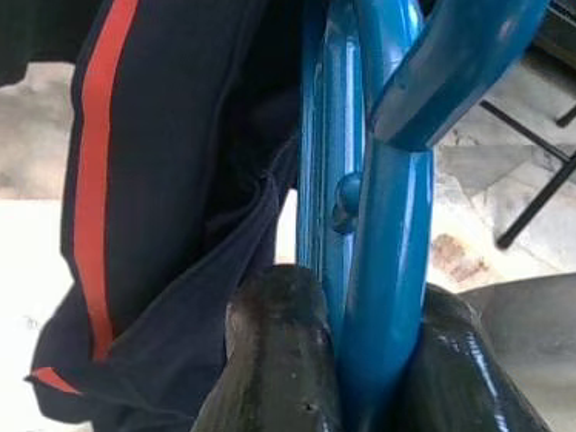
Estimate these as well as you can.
Identify the one closer to the camera: pixel column 105, row 193 or pixel column 435, row 85.
Pixel column 435, row 85
Q: distance between pixel column 105, row 193 and pixel column 94, row 82?
44 millimeters
Which object lies further away from the lens, pixel column 476, row 28 or pixel column 94, row 82?
Pixel column 94, row 82
Could you check if pixel column 365, row 216 is closer to the camera than 100 millimeters? Answer yes or no.
Yes
Determine whether pixel column 379, row 391 is positioned at a distance of less than 100 millimeters from the camera. Answer yes or no.
Yes
